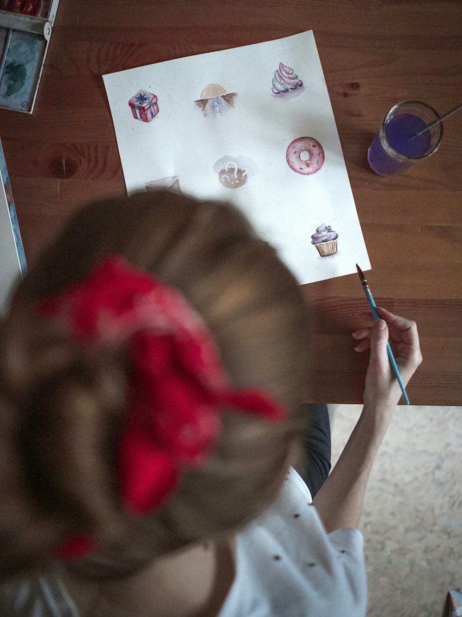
I need to know: is the blue paintbrush nearer the camera than the surface at (235,368) is?
(A) Yes
(B) No

B

I need to know: is the red fabric knot nearer the camera than the white sheet of paper at pixel (246,145) is?
(A) No
(B) Yes

B

I need to know: is the surface at (213,171) nearer the camera than the surface at (191,510) is?
(A) No
(B) Yes

A

What is the Euclidean distance between the red fabric knot at pixel (157,376) and the white sheet of paper at pixel (246,145)?
(A) 11.1 centimetres
(B) 78.6 centimetres
(C) 40.9 centimetres
(D) 21.3 centimetres

C

If I'm looking through this camera, how far away is the surface at (385,147)?
(A) 33.9 centimetres
(B) 73.1 centimetres

B

Find the real distance, not the image one, between the surface at (213,171) and the blue paintbrush at pixel (375,318).
(A) 15.3 centimetres
(B) 25.1 centimetres

B

